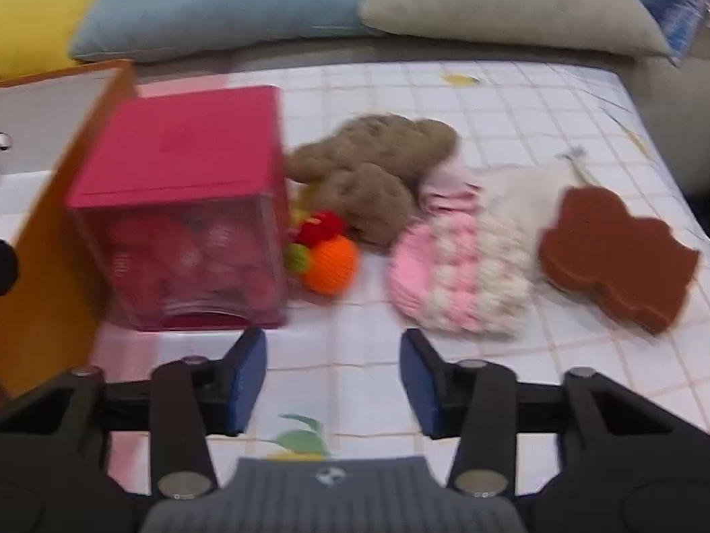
If you traced a finger across the picture starting from its right side, would it hit the brown sponge @ x=628, y=263 after the brown plush toy @ x=366, y=168?
Answer:
no
With y growing downward, would a filter keeping objects whose y is smaller than the y of the brown plush toy @ x=366, y=168 keep the orange pompom @ x=333, y=269?
Answer:
no
Using top-left origin pixel coordinates, which of the brown sponge @ x=628, y=263 or the brown plush toy @ x=366, y=168 has the minimum vertical coordinate?
Answer:
the brown plush toy
In the camera's view, which way would the brown plush toy @ x=366, y=168 need to slide to line up with the brown sponge @ x=628, y=263: left or right?
Answer:
right
In the sentence 'the orange pompom @ x=333, y=269 is ___ than the brown sponge @ x=628, y=263', which word makes the sentence false, bigger or smaller?
Answer:
bigger
If a gripper carried one of them right in front of its camera, which would leave more of the scene visible, the brown sponge @ x=628, y=263 or the orange pompom @ x=333, y=269?
Answer:
the orange pompom
